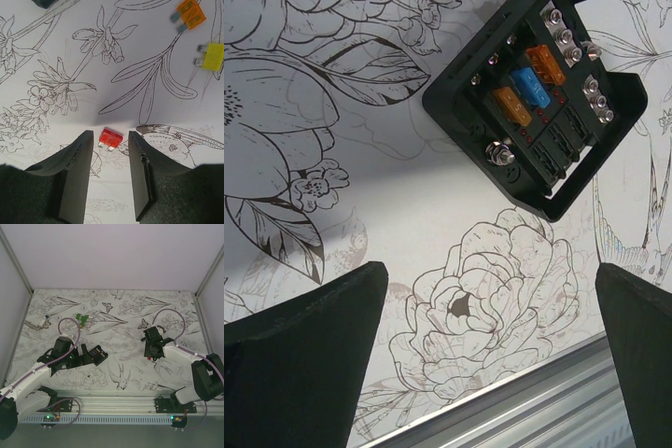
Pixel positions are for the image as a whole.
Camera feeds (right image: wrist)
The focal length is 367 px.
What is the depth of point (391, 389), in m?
0.21
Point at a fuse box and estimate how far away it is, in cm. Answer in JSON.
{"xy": [535, 103], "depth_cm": 16.4}
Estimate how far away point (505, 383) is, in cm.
26.1
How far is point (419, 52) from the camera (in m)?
0.16
